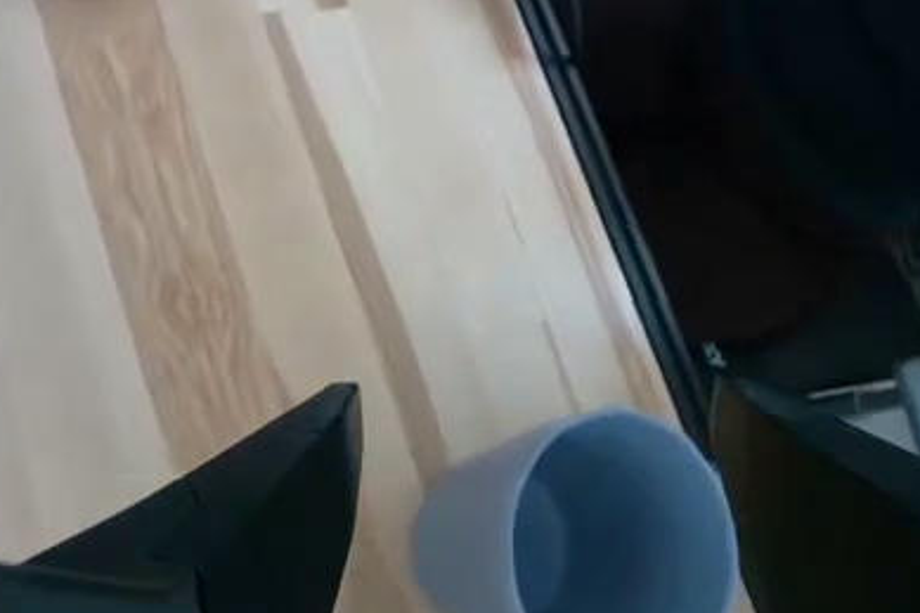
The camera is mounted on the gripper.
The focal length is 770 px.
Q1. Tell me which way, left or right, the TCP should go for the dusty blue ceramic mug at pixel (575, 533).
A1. right

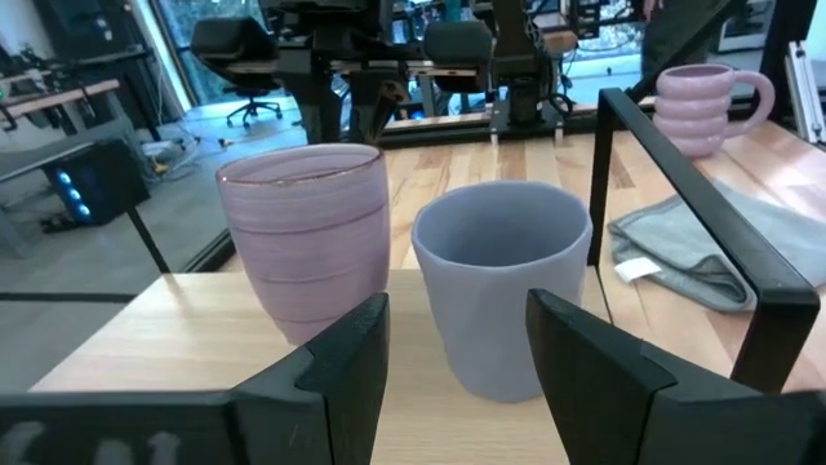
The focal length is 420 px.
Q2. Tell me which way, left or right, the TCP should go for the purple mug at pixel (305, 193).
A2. left

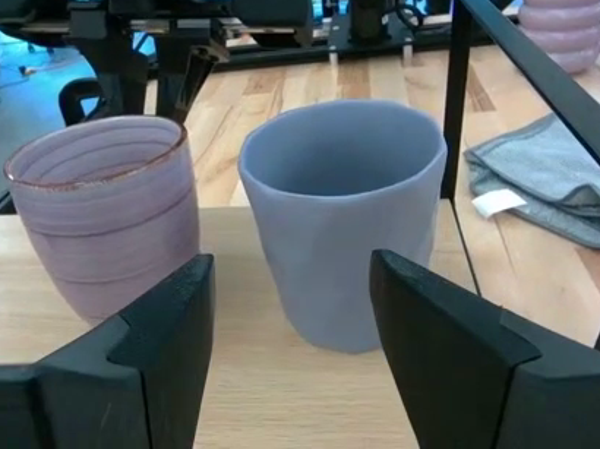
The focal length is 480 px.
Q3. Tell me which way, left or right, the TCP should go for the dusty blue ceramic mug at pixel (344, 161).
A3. right

